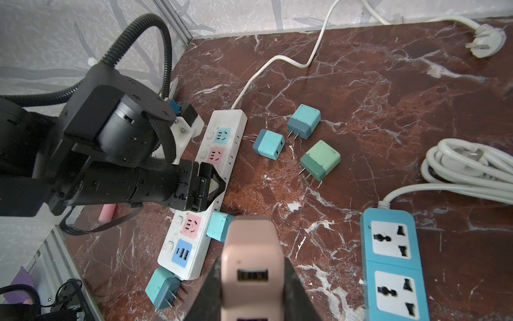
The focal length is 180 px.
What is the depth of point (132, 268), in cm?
37.0
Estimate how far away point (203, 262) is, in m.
0.310
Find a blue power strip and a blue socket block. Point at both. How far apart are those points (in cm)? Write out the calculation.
Blue power strip: pixel (396, 301), depth: about 18.4 cm
Blue socket block: pixel (303, 122), depth: about 30.9 cm
Gap in the image plane: about 20.4 cm
Depth gap = 30.9 - 18.4 = 12.5 cm
Distance = sqrt(gap in the image plane^2 + depth gap^2) = sqrt(20.4^2 + 12.5^2) = 23.9 cm
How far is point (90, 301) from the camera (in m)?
0.377
